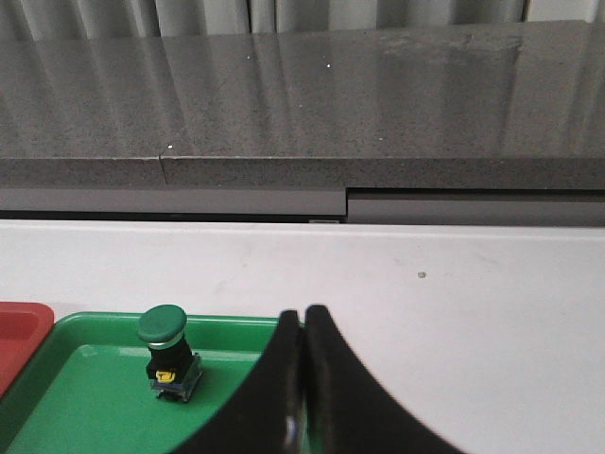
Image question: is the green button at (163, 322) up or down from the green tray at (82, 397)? Up
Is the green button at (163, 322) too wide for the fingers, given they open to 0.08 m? No
